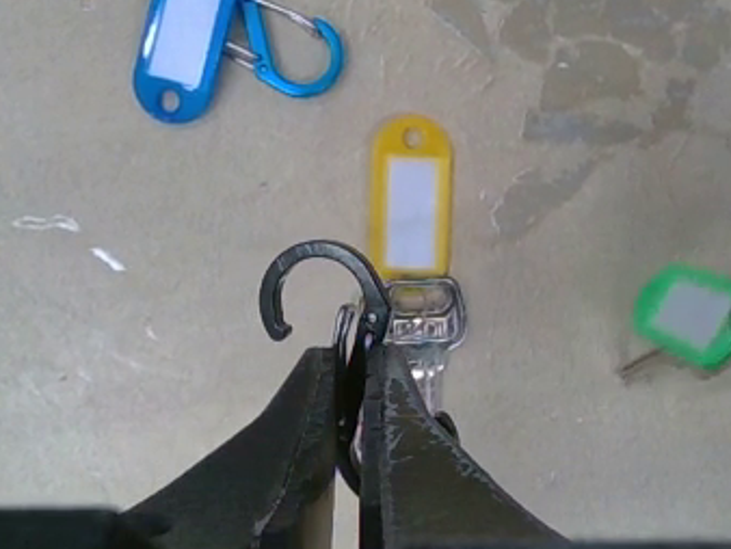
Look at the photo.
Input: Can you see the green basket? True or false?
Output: False
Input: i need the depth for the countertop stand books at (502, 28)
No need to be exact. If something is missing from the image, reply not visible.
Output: not visible
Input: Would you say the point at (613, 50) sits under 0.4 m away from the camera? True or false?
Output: True
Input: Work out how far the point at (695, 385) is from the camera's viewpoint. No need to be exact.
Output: Roughly 0.23 m
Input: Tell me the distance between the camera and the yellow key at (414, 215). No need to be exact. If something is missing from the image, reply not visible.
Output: Roughly 0.23 m
